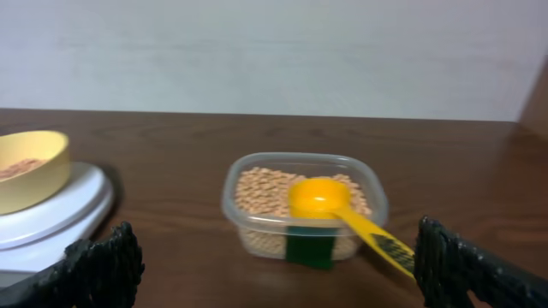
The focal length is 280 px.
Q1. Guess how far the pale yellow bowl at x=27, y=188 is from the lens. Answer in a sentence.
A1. It's about 269 mm away.

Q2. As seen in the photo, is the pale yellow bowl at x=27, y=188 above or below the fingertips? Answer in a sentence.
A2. In the photo, the pale yellow bowl at x=27, y=188 is above the fingertips.

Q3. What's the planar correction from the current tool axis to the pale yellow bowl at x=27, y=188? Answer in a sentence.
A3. Move 239 mm left and 73 mm down.

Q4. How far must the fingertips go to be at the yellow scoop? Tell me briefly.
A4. Around 193 mm, I'd say.

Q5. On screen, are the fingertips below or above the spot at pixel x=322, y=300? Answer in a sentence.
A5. In the 2D image, the fingertips are above the spot at pixel x=322, y=300.

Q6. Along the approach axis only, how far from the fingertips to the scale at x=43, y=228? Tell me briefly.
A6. Roughly 146 mm ahead of the tips.

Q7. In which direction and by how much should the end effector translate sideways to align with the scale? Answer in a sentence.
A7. I'd say 229 mm left.

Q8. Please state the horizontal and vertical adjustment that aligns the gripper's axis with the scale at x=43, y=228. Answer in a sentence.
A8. Go 229 mm left and 112 mm down.

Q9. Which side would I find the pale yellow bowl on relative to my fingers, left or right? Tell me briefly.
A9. Looks like left.

